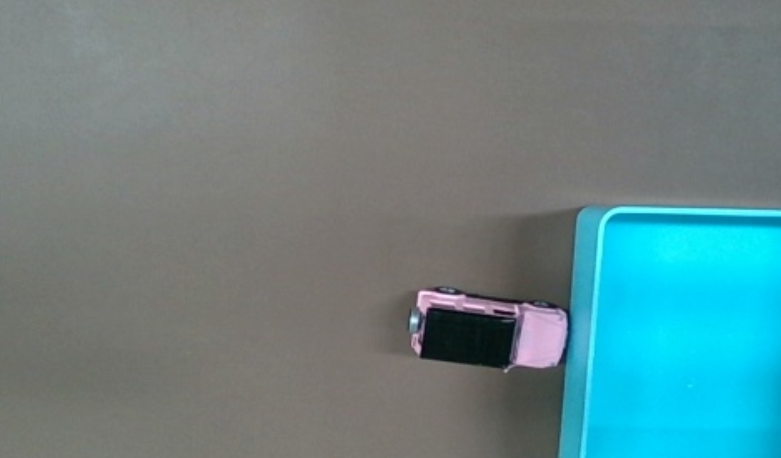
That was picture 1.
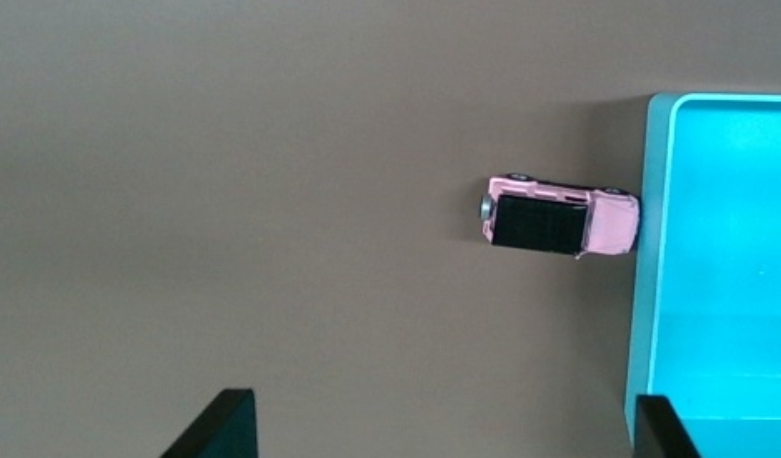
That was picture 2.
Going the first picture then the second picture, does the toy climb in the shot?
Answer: yes
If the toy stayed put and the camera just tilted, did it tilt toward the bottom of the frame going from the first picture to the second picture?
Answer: yes
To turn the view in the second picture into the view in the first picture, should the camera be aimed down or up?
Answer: up
